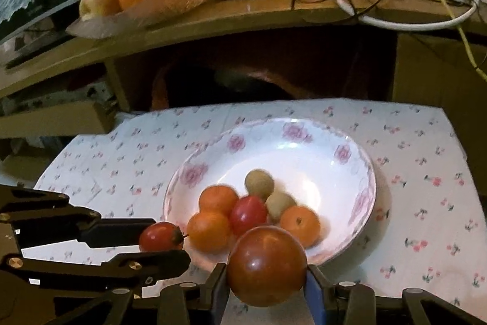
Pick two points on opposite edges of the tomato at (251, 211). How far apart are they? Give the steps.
Actual span ~ 3.1 cm
Opposite edges: (230, 221), (265, 205)
Span in pixels = sqrt((265 - 230)**2 + (221 - 205)**2) = 38 px
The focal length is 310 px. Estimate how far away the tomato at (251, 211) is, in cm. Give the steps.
Distance = focal length * actual span / span in pixels = 310 * 3.1 / 38 = 25.3 cm
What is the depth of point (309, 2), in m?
0.314
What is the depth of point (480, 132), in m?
0.343
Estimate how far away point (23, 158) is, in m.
0.725
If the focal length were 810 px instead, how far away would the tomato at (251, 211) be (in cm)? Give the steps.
Distance = focal length * actual span / span in pixels = 810 * 3.1 / 38 = 66.1 cm
